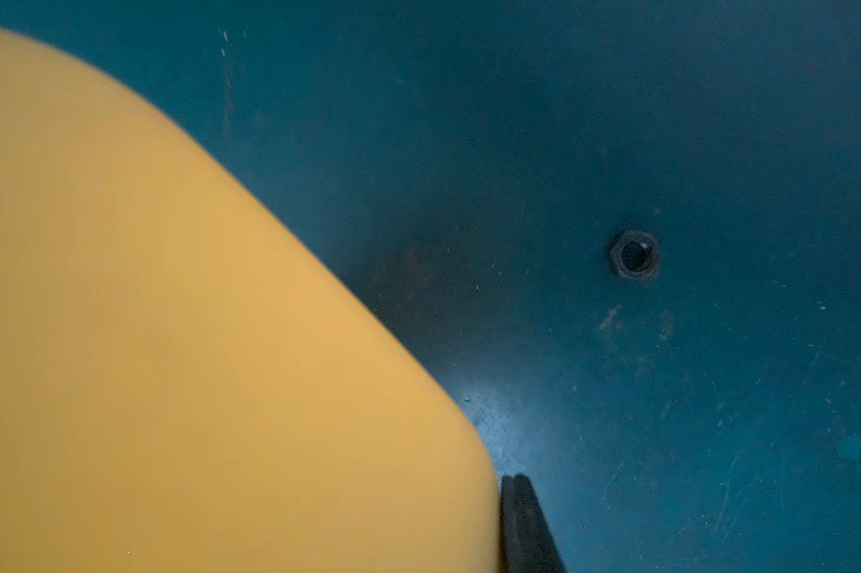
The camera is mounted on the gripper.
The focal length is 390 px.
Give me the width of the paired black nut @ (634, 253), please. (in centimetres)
approx. 2.7 centimetres
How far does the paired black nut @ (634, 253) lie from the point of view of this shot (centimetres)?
approx. 21.6 centimetres
